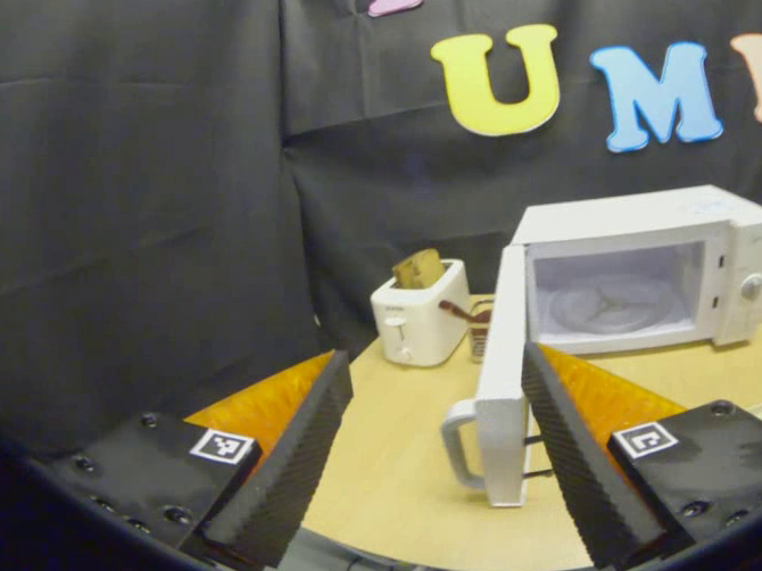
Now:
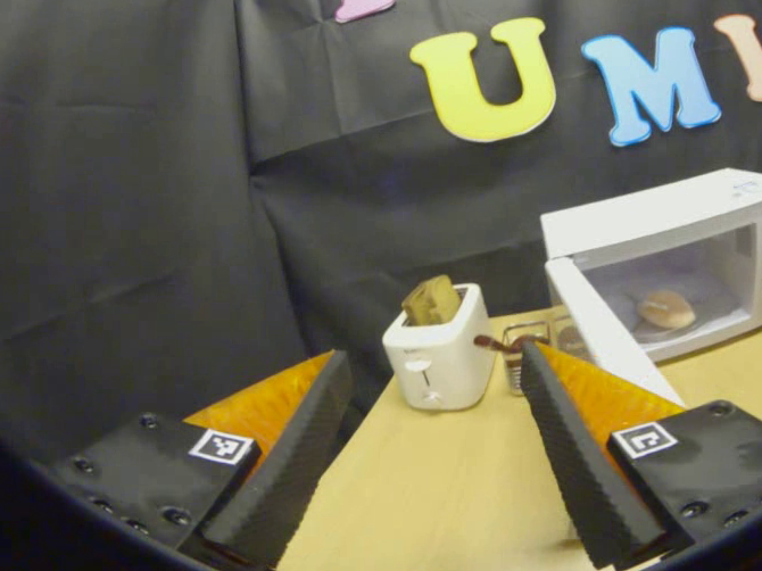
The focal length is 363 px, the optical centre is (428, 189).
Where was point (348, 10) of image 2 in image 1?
[380, 6]
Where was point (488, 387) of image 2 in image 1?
[455, 351]
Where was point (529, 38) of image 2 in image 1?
[540, 43]
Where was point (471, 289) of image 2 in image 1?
[455, 264]
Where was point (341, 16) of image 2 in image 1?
[373, 11]
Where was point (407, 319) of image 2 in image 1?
[396, 282]
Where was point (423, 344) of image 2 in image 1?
[402, 303]
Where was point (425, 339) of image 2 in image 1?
[404, 300]
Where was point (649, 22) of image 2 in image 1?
[663, 35]
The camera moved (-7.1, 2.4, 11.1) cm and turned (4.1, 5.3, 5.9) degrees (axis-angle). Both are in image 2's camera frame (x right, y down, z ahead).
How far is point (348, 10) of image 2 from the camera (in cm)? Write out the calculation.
Same point in image 1: (380, 6)
Lens distortion: too large to triangulate
Depth ≈ 90.7 cm
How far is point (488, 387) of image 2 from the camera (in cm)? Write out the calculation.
Same point in image 1: (455, 351)
Lens distortion: too large to triangulate
Depth ≈ 53.3 cm
